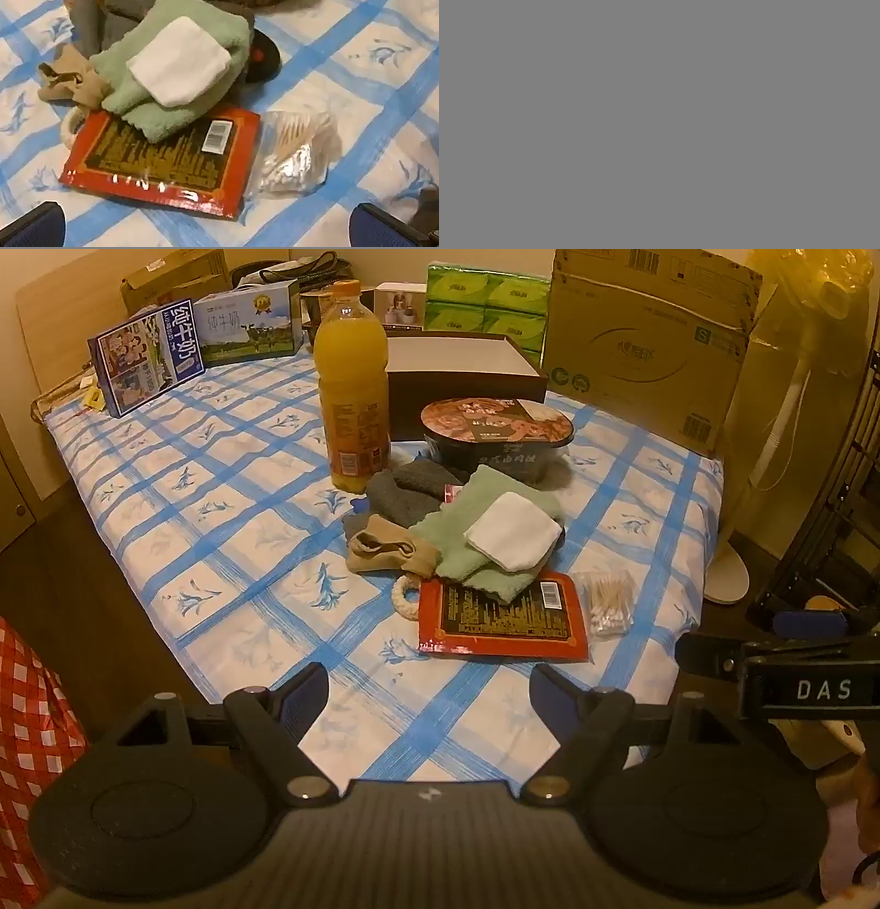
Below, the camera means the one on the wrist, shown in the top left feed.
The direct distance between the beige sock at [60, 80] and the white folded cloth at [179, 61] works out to 13.9 centimeters.
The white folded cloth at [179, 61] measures 7.3 centimeters across.
